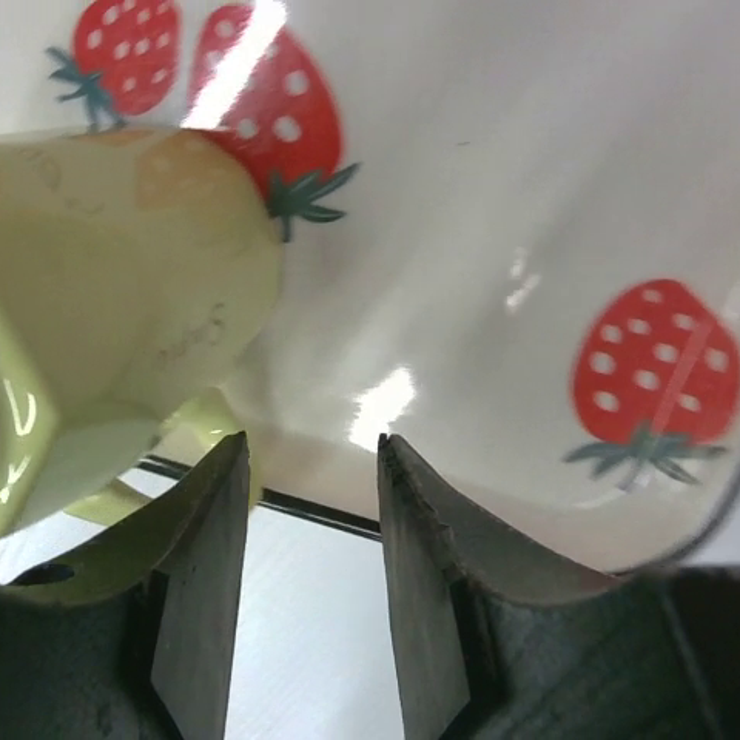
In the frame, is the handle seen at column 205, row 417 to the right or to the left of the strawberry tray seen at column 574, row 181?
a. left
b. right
a.
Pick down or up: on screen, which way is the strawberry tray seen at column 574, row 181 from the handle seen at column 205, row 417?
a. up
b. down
a.
